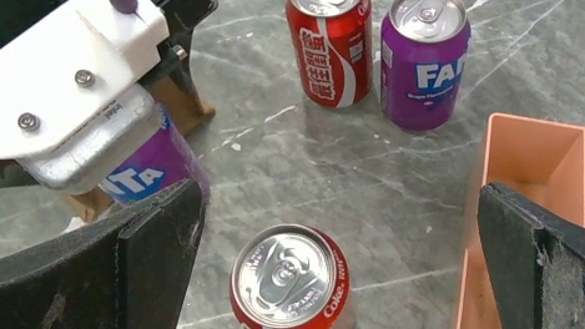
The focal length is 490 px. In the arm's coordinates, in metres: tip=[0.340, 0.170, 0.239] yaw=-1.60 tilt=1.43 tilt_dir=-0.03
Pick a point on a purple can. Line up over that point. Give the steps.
Purple can: at (425, 31)
Where the gripper would land: (365, 325)
Error right in the picture ≈ 0.045 m
Error up in the picture ≈ 0.171 m
Picture right, in the arm's axes = (cos(yaw), sin(yaw)) = (cos(-1.60), sin(-1.60)) = (-0.029, -1.000)
Picture up, in the arm's axes = (-sin(yaw), cos(yaw)) = (1.000, -0.029)
Move = error right × picture right + error up × picture up = 0.045 × (-0.029, -1.000) + 0.171 × (1.000, -0.029) = (0.170, -0.050) m
Target = tip + move = (0.340, 0.170) + (0.170, -0.050) = (0.510, 0.120) m
Length of the move = √(0.170² + (-0.050)²) = 0.177 m
Already lined up (within 0.02 m)? 0.177 ≥ 0.02, so no
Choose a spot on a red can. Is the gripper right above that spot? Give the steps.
Red can: at (328, 9)
Where the gripper would land: (365, 325)
Error right in the picture ≈ -0.023 m
Error up in the picture ≈ 0.192 m
Picture right, in the arm's axes = (cos(yaw), sin(yaw)) = (cos(-1.60), sin(-1.60)) = (-0.029, -1.000)
Picture up, in the arm's axes = (-sin(yaw), cos(yaw)) = (1.000, -0.029)
Move = error right × picture right + error up × picture up = -0.023 × (-0.029, -1.000) + 0.192 × (1.000, -0.029) = (0.193, 0.017) m
Target = tip + move = (0.340, 0.170) + (0.193, 0.017) = (0.533, 0.187) m
Length of the move = √(0.193² + 0.017²) = 0.194 m
Lined up (within 0.02 m)? 0.194 ≥ 0.02, so no
